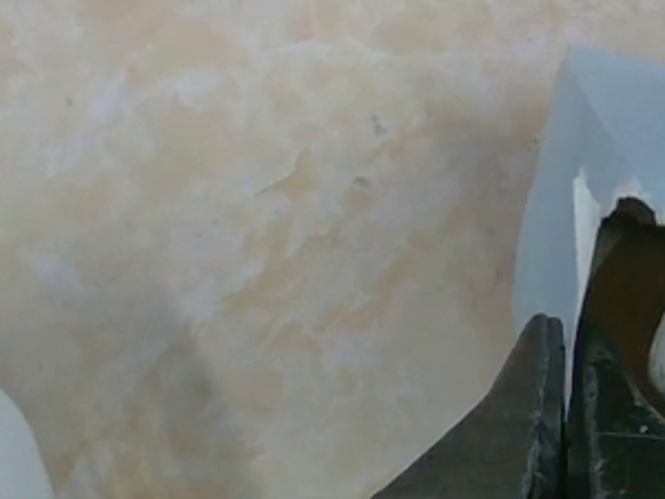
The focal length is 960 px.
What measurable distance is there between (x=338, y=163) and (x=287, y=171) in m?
0.021

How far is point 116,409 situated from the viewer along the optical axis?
0.376 meters

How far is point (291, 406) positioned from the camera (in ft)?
1.243

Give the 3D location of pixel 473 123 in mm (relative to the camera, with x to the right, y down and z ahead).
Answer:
(61, -55, 414)

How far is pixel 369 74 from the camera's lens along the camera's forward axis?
41.6 centimetres

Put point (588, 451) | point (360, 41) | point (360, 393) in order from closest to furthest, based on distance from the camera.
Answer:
point (588, 451) < point (360, 393) < point (360, 41)

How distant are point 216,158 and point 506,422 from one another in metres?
0.312

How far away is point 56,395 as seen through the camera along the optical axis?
0.376 metres

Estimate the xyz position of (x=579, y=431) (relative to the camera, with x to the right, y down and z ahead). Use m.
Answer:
(0.026, 0.019, 0.098)

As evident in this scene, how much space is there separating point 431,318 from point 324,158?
79 millimetres

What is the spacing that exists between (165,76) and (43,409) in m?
0.135

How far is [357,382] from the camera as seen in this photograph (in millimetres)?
383

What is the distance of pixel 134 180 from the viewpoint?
398 mm

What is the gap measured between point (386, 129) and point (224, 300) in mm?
96

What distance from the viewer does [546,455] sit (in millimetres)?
92

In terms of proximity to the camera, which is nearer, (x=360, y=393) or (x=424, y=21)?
(x=360, y=393)

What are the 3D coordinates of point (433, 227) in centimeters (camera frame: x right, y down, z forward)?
(4.2, -0.9, 40.1)

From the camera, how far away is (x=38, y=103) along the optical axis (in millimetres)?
403

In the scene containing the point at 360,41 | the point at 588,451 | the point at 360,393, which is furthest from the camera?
the point at 360,41

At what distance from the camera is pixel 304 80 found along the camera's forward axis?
1.354 ft

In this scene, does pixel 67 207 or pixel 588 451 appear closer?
pixel 588 451

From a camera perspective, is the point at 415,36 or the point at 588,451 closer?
the point at 588,451

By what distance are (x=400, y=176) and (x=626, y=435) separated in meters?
0.316
